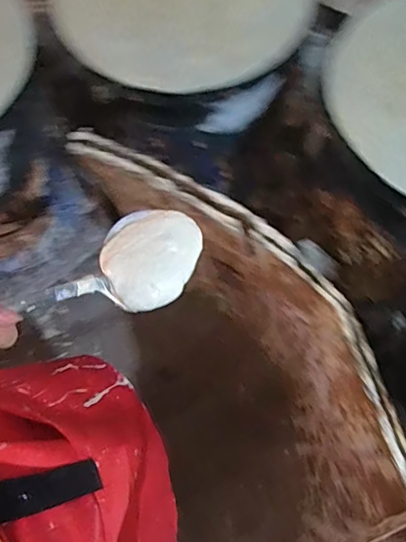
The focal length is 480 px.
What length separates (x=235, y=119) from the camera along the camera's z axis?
2.610ft

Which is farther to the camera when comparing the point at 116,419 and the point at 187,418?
the point at 187,418

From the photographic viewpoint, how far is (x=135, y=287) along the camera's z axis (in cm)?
45.6

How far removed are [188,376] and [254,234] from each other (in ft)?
2.776

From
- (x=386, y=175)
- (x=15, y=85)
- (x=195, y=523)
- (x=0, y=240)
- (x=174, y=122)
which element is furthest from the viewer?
(x=195, y=523)

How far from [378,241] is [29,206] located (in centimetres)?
61.2

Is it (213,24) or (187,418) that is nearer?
(213,24)

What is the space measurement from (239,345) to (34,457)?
1035mm

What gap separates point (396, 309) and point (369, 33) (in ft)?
2.046

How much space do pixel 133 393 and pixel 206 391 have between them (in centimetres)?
61.3

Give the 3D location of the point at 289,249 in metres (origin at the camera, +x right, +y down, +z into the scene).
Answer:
(0.124, -0.031, 0.691)

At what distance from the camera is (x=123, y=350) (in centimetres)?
144.0

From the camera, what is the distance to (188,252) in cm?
48.3

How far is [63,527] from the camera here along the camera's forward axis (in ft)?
1.346

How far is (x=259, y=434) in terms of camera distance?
1.379 metres

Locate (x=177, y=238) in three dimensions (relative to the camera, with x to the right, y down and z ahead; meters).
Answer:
(-0.026, -0.032, 0.488)

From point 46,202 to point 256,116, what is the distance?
16.41 inches

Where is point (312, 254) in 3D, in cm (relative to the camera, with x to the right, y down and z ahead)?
(20.5, -2.9, 90.1)

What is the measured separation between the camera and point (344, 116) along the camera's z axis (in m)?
0.661

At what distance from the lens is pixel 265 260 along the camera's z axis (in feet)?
2.442

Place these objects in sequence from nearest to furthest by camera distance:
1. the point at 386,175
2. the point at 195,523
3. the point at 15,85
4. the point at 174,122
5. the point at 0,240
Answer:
1. the point at 386,175
2. the point at 15,85
3. the point at 174,122
4. the point at 0,240
5. the point at 195,523

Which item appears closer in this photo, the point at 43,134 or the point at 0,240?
the point at 43,134

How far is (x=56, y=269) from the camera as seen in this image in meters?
1.286
